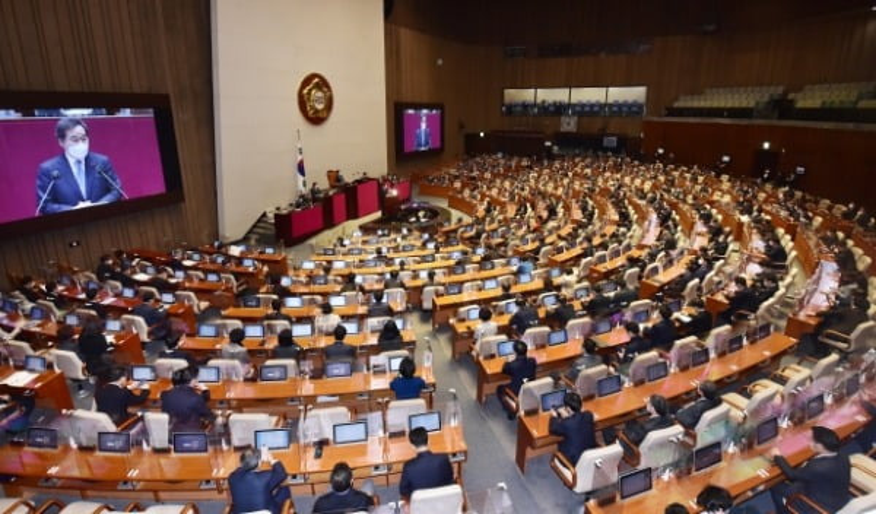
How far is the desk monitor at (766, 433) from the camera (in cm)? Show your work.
Opposite edges: (777, 417), (755, 444)
Real size ≈ 44.5 cm
Size in pixels = √((777 - 755)² + (444 - 417)²) = 35 px
Focal length ≈ 520 px
Depth = focal length × real size / size in pixels = 520 × 44.5 / 35 = 661.1 cm
